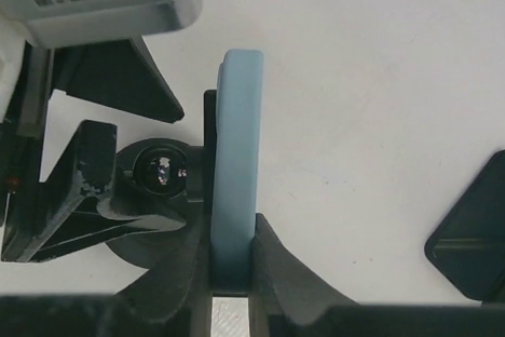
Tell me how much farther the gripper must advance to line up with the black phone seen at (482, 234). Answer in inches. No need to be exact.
Something like 5 inches.
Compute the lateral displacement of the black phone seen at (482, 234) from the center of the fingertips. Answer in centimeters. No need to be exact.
From here, 24 centimeters right.
